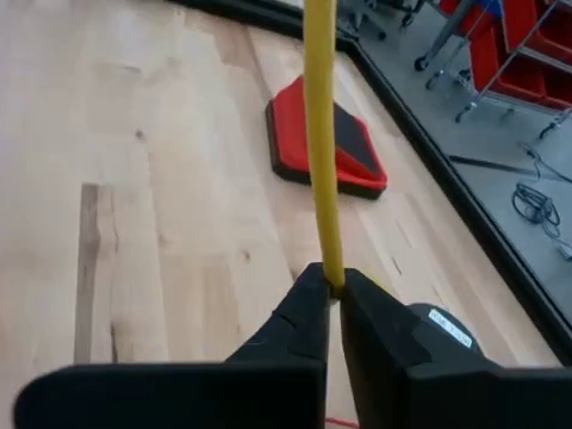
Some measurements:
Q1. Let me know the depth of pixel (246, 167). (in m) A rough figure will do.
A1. 0.33 meters.

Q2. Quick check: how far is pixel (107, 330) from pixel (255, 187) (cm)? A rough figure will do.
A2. 16 centimeters.

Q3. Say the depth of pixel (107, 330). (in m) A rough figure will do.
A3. 0.20 meters.

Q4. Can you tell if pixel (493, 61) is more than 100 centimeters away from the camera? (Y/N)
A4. Y.

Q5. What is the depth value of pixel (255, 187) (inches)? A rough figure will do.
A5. 13 inches.

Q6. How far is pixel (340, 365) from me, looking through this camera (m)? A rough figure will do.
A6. 0.24 meters.

